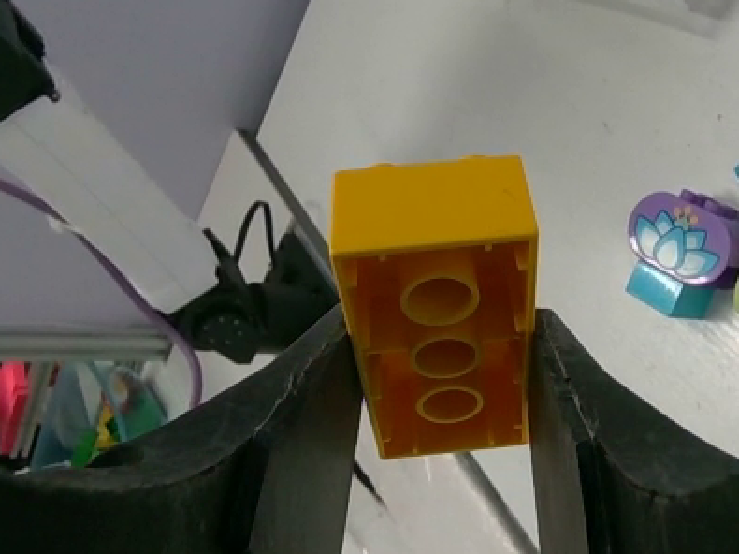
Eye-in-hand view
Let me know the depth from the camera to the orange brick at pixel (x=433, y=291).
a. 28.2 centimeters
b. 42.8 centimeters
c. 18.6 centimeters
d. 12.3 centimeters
d

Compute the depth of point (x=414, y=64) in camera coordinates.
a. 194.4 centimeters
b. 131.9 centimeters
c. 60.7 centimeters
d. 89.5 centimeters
c

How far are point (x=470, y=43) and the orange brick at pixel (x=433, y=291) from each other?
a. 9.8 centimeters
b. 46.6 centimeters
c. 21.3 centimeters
b

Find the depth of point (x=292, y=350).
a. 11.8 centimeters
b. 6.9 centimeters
a

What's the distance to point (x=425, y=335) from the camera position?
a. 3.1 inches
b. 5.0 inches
b

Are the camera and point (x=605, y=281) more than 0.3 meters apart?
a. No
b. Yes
b

